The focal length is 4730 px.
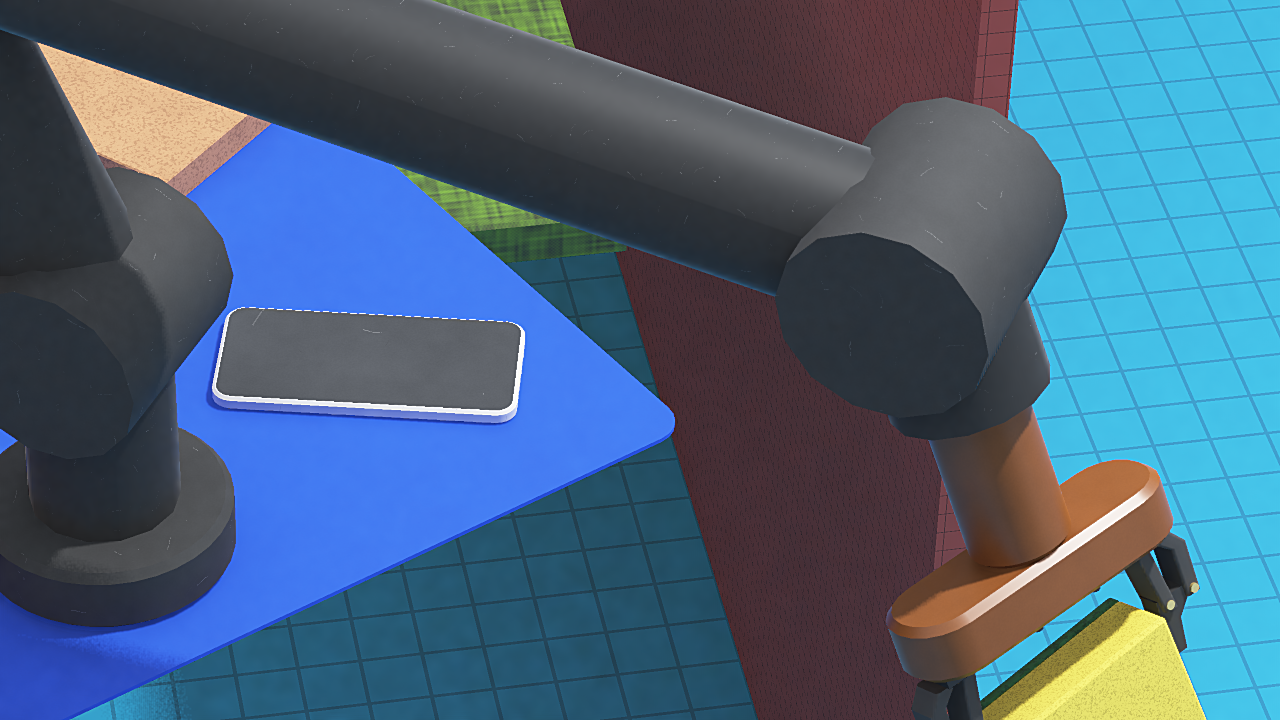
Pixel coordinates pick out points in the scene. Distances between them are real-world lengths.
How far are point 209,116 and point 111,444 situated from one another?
0.40m

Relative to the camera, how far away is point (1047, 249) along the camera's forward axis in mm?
2031

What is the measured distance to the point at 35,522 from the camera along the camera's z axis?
89.80 inches

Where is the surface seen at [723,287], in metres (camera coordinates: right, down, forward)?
(0.058, -0.051, 3.305)

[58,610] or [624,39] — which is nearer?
[58,610]

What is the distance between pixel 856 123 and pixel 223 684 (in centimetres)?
78.4

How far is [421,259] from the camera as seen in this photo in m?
2.50

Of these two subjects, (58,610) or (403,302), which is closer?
(58,610)

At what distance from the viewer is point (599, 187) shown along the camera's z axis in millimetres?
2023

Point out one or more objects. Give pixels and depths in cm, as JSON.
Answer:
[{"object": "phone", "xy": [369, 365], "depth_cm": 241.9}]

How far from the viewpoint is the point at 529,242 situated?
8.331 ft

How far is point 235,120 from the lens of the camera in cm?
255.7

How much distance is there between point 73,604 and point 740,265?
16.79 inches

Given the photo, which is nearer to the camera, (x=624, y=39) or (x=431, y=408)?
(x=431, y=408)

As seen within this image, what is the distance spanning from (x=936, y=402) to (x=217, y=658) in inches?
57.38

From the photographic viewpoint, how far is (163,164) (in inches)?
99.42

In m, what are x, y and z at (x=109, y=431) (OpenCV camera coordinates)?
(-0.246, 0.033, 2.194)

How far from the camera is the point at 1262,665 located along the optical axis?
3403mm
